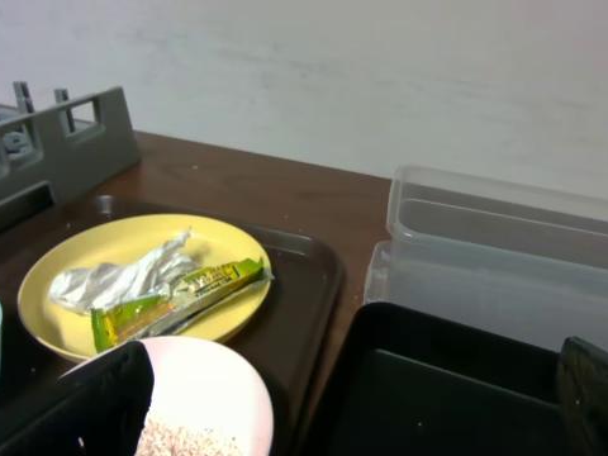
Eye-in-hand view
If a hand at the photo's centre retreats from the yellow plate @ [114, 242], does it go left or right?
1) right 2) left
1
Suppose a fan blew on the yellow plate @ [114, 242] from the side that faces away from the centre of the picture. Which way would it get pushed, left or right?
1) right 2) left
1
